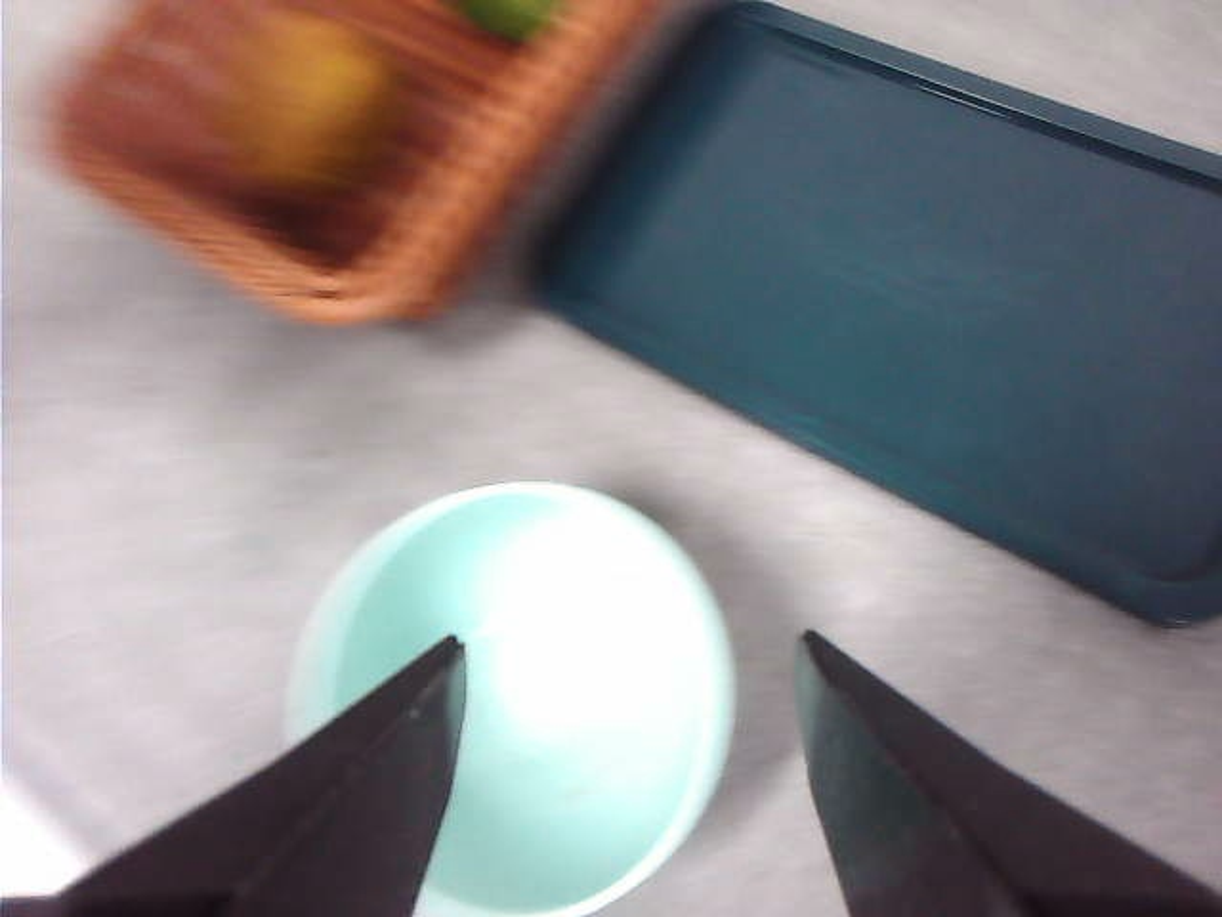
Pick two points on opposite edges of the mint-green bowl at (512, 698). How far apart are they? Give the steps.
Physical size: about 12.1 cm
Edges: (397, 522), (652, 873)
Size in pixels = sqrt((652 - 397)^2 + (873 - 522)^2) = 434 px
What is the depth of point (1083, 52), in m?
0.331
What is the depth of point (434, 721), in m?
0.106
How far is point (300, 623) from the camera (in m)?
0.315
